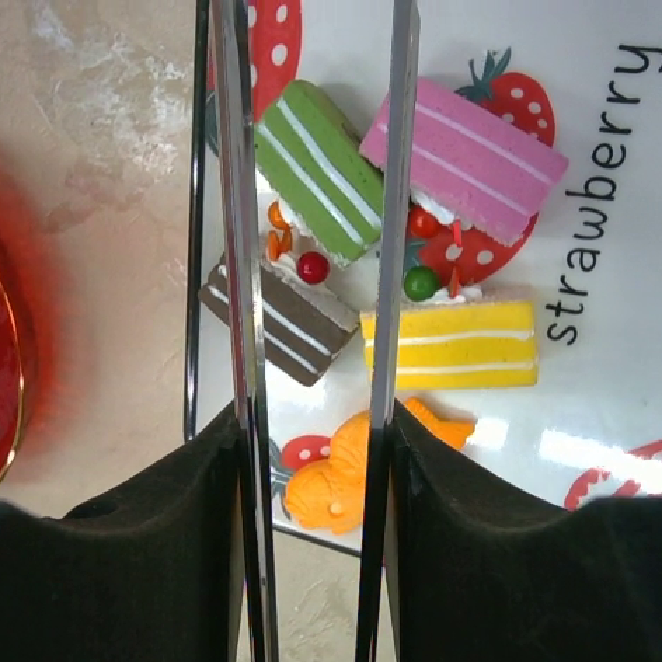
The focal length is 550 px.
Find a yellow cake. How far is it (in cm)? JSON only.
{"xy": [460, 342], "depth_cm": 20.6}
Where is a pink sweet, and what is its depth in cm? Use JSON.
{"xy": [476, 164], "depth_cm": 18.7}
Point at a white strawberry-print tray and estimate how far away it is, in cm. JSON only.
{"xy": [636, 258], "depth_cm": 20.1}
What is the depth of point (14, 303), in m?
0.28
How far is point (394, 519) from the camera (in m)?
0.10
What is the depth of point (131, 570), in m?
0.05
